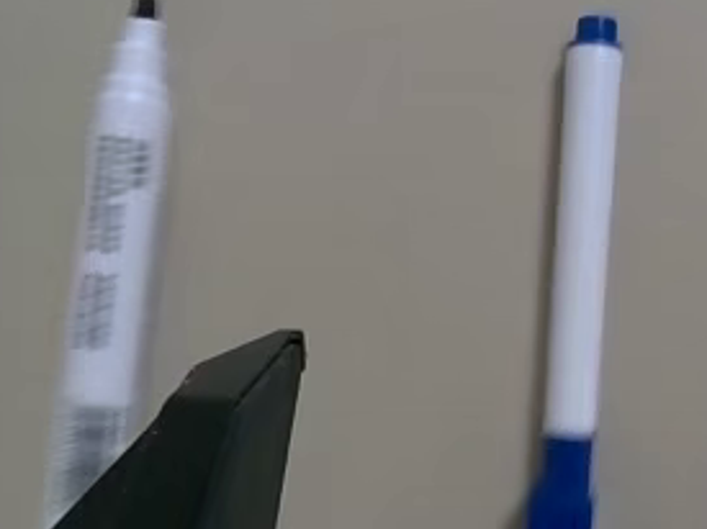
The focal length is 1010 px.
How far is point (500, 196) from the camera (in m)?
0.19
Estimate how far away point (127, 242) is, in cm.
19.3
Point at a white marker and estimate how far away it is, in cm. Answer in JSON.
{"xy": [98, 404], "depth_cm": 19.5}
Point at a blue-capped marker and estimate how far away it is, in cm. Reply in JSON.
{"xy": [561, 502], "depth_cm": 18.5}
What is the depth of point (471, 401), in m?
0.19
